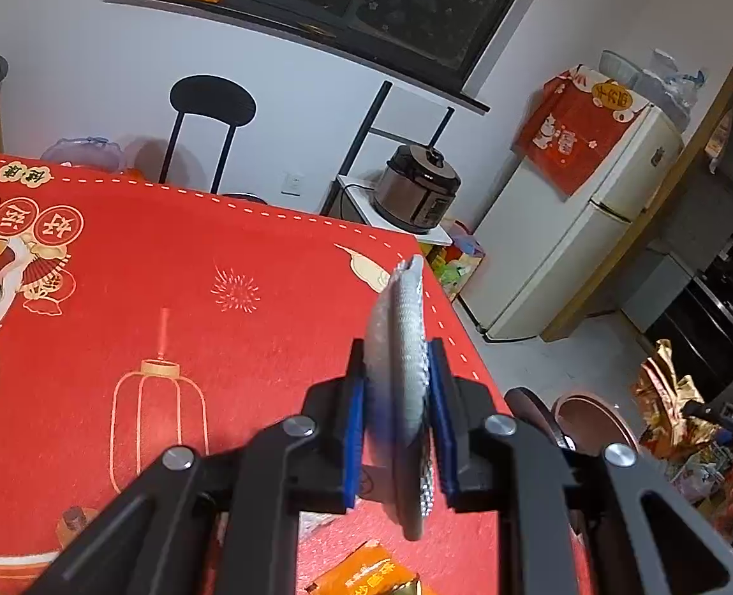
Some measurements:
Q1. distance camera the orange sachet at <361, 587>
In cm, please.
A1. Around 26.1 cm.

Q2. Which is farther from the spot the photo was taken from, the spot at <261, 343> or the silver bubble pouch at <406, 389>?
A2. The spot at <261, 343>.

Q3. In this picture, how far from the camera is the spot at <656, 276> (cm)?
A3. Around 264.1 cm.

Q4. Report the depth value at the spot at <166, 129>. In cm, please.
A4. Around 113.1 cm.

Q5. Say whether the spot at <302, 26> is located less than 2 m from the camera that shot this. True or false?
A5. True.

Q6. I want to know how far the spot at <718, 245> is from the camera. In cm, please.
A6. Around 244.1 cm.

